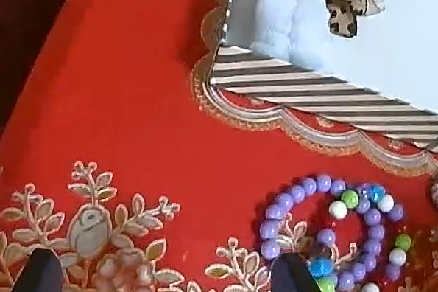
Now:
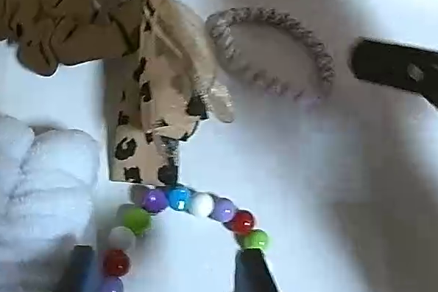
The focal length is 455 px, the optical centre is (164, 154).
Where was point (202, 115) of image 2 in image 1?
out of view
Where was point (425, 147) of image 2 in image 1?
out of view
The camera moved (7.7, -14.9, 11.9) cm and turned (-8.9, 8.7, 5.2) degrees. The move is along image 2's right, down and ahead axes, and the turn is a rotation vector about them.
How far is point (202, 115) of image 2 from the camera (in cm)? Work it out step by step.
Same point in image 1: out of view, so can't triangulate
Estimated depth ≈ 15.1 cm
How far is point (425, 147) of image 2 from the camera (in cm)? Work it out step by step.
Same point in image 1: out of view, so can't triangulate
Estimated depth ≈ 21.4 cm
